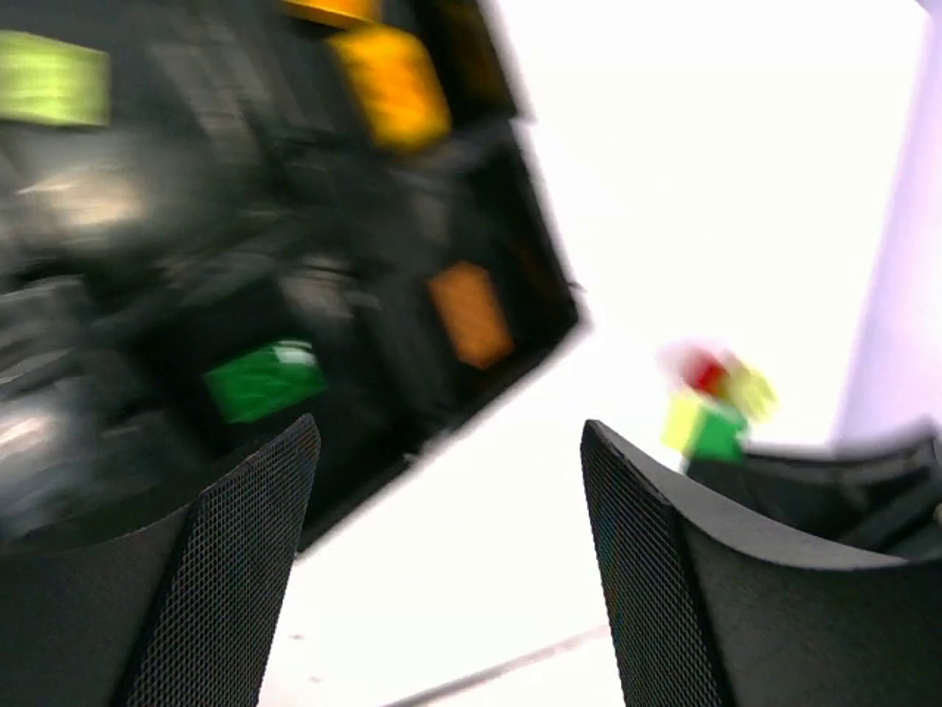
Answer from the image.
- the small yellow-green square plastic brick at (53, 81) left-right offset from the fingertips: Left: 18 centimetres.
- the green block at (275, 376) left-right relation to gripper: Left.
- jaw tips to the green block at (275, 376) forward along the gripper's axis: 11 centimetres.
